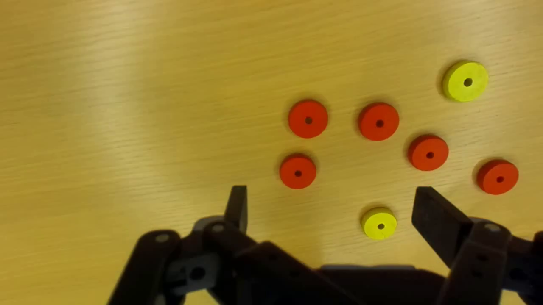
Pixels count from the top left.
Query: I want to know how far pixel (291, 31) is from the camera. Use centimetres. Number only.
Result: 27
Query: Depth reading at pixel (440, 83), in centimetres? Number only.
Result: 29
Query: How far away from the viewer does pixel (211, 259) sit, in centimetres? Number only.
Result: 11
